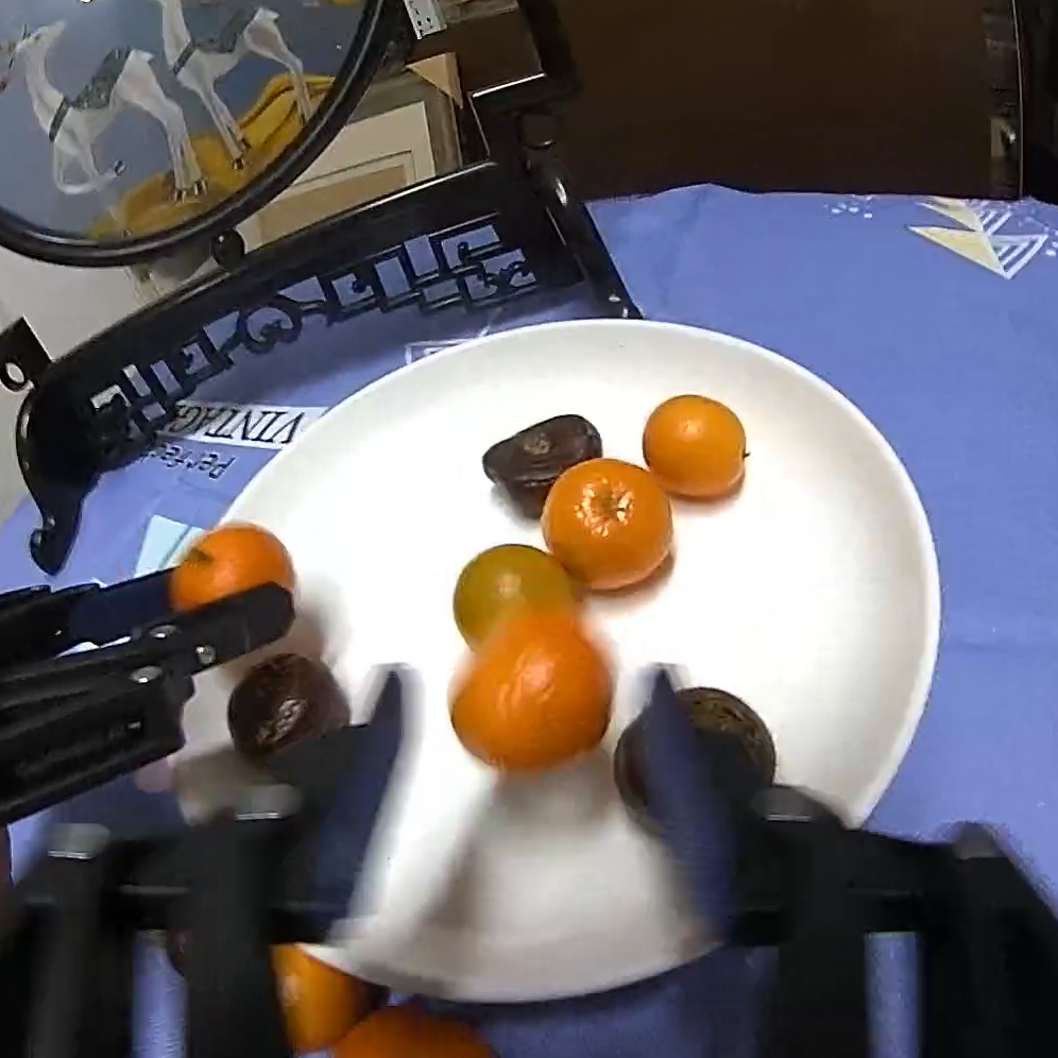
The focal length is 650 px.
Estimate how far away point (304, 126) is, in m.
0.268
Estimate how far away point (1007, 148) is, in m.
0.621
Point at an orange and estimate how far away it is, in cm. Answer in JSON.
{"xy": [692, 439], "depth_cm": 20.9}
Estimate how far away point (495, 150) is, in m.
0.297
